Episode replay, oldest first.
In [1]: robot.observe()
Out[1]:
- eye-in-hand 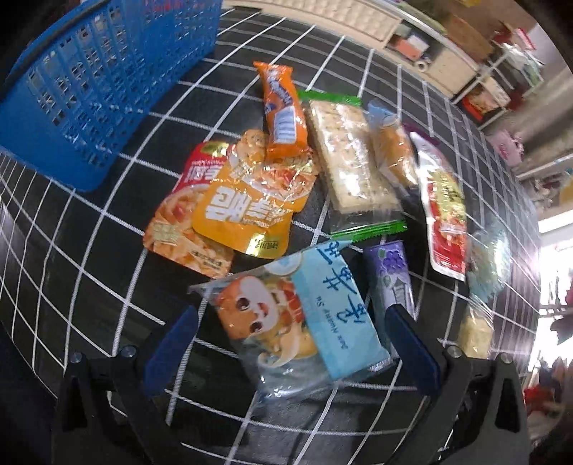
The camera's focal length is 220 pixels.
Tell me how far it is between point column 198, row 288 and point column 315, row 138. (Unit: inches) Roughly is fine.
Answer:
That's roughly 5 inches.
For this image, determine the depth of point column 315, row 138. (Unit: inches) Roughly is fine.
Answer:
Somewhere near 5 inches.
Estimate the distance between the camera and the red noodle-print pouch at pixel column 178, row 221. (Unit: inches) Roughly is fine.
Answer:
I'd estimate 4 inches.
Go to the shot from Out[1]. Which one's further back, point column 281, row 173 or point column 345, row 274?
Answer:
Point column 281, row 173 is further.
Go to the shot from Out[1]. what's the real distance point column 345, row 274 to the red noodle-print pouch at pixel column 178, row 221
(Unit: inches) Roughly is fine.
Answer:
Around 4 inches, point to point.
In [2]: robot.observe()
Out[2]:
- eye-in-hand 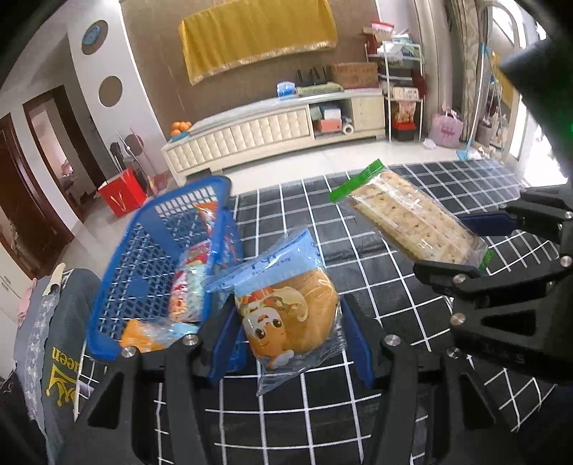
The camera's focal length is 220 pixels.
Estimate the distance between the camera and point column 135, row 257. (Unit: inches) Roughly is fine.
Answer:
The depth is 10 inches.
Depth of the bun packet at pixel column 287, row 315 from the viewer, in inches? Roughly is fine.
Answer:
About 3 inches.
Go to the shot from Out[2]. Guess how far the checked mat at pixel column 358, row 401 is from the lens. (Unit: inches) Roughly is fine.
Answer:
About 7 inches.
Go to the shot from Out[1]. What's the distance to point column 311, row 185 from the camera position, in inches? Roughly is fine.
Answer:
Maybe 5 inches.
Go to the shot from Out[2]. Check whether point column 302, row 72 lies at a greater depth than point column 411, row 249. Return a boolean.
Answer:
true
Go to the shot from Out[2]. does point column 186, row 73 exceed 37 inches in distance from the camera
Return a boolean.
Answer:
true
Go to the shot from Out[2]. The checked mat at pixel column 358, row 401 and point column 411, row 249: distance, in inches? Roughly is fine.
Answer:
I'd say 7 inches.
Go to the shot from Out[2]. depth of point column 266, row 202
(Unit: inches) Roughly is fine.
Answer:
The camera is 17 inches from point column 266, row 202.
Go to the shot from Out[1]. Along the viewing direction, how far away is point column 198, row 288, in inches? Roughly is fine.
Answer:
Close to 4 inches.
